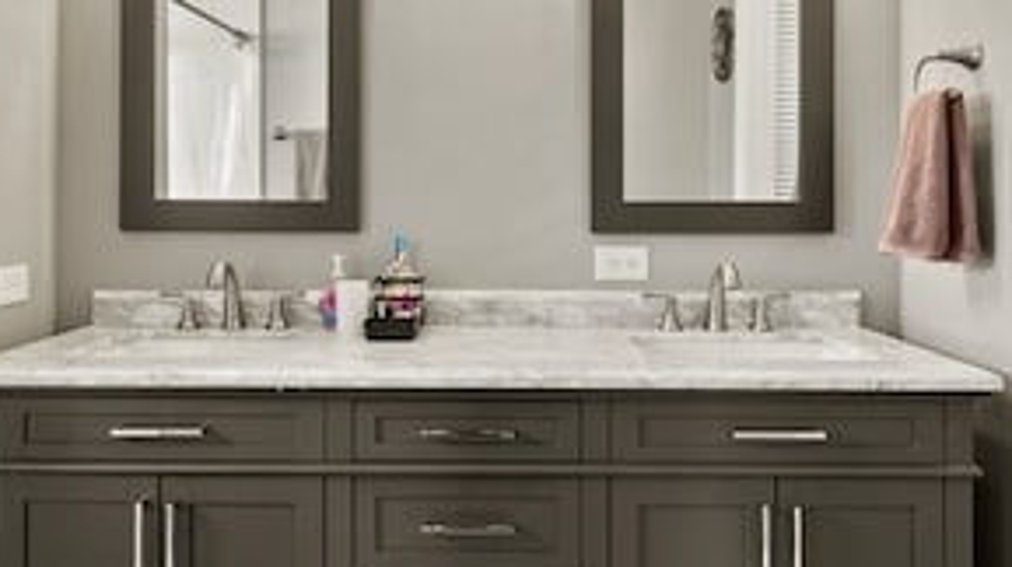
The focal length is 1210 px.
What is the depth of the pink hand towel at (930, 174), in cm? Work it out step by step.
Edge pixels: (936, 86), (936, 263)
Actual size ≈ 35.1 cm
Apparent size = 263 - 86 = 177 px
Depth = focal length · actual size / apparent size = 1210 · 35.1 / 177 = 239.9 cm
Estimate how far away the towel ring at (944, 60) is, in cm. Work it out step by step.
Edge pixels: (911, 72), (985, 56)
Actual size ≈ 15.5 cm
Apparent size = √((985 - 911)² + (72 - 56)²) = 76 px
Depth = focal length · actual size / apparent size = 1210 · 15.5 / 76 = 246.8 cm
